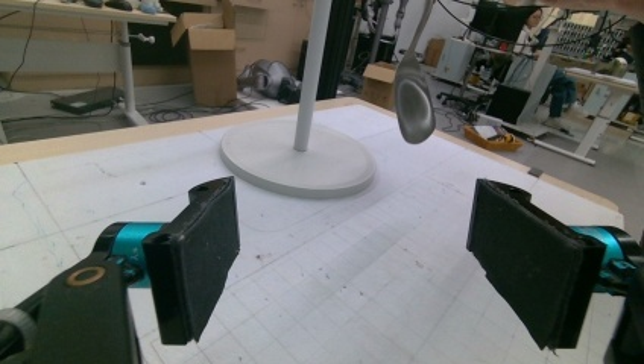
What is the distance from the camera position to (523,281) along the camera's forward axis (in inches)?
3.01

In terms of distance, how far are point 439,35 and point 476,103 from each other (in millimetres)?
1404

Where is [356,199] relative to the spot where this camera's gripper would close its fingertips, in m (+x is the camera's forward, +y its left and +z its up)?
(0.271, -0.030, -0.013)

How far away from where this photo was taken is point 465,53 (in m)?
3.867

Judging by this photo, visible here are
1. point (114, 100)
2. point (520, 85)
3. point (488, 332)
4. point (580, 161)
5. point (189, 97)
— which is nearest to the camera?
point (488, 332)

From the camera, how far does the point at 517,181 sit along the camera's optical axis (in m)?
0.529

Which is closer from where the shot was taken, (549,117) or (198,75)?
(198,75)

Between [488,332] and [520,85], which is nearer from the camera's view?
[488,332]

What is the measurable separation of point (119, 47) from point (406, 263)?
1.980 m

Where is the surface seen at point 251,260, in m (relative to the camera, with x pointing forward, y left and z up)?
(0.273, 0.059, -0.065)

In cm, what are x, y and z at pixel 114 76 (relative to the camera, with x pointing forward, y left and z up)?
(209.8, 133.1, 67.7)

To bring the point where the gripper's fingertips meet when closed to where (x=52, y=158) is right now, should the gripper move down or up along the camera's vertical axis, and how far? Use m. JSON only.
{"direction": "up", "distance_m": 0.032}

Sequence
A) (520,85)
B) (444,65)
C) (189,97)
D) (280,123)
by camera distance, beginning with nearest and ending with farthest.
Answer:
(280,123) < (189,97) < (520,85) < (444,65)

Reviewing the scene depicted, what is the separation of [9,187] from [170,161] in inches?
5.50

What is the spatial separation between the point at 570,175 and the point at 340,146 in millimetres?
2766

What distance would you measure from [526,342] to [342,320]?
144mm

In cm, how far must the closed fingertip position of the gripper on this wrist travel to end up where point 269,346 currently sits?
14.5

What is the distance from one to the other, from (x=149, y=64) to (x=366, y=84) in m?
1.781

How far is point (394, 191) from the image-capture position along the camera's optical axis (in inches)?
16.51

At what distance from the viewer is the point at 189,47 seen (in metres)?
2.007

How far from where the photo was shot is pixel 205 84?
86.29 inches

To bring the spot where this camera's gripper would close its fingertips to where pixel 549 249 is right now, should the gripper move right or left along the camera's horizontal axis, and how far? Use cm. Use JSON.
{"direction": "right", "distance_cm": 3.8}

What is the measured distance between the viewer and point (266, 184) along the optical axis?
36.6 cm

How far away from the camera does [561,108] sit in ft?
11.255

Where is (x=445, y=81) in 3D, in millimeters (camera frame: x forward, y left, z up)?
(4247, -1596, 1305)

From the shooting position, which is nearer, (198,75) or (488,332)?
(488,332)

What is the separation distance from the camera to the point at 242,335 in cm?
21.3
